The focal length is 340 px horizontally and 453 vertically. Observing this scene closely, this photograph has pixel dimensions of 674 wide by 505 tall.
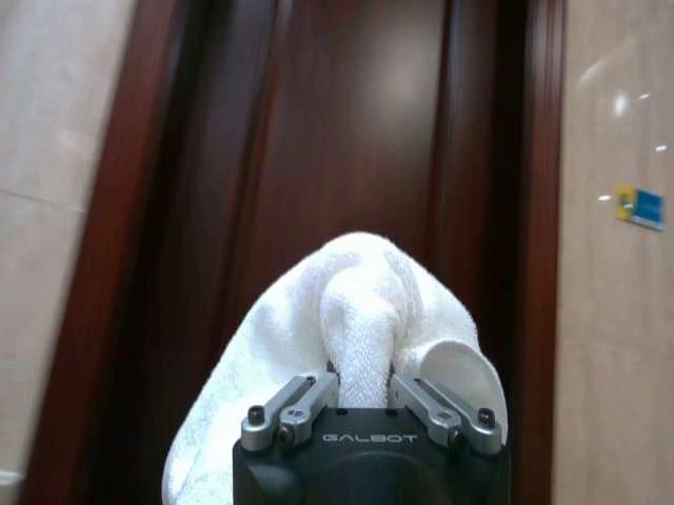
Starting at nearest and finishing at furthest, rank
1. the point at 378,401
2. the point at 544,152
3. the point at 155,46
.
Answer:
the point at 378,401
the point at 155,46
the point at 544,152

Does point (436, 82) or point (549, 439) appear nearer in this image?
point (549, 439)

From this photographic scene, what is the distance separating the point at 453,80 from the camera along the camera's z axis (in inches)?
32.01

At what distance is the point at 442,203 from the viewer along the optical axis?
2.505 ft

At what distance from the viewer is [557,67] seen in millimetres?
727

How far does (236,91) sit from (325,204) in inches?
10.24

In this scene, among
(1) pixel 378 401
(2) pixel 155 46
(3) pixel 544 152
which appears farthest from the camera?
(3) pixel 544 152

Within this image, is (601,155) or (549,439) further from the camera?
(601,155)

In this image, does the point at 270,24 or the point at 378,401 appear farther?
the point at 270,24

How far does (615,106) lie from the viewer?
768mm

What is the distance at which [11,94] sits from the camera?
553mm

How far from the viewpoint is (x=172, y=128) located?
604 mm

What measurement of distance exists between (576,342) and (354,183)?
50.0 cm

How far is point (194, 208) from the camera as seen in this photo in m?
0.67

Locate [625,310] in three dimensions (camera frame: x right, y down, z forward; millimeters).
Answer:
(573, 78, 696)

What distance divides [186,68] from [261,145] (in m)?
0.17

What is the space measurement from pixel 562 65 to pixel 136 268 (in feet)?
2.91

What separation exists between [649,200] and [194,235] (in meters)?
0.96

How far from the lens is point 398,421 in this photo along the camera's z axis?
12.7cm

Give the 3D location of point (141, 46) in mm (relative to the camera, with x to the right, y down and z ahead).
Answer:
(-344, -272, 576)

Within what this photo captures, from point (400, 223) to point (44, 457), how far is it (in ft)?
2.17

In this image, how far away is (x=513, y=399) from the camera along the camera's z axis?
2.104 feet

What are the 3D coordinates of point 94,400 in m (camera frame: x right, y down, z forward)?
(-0.367, 0.155, 0.499)
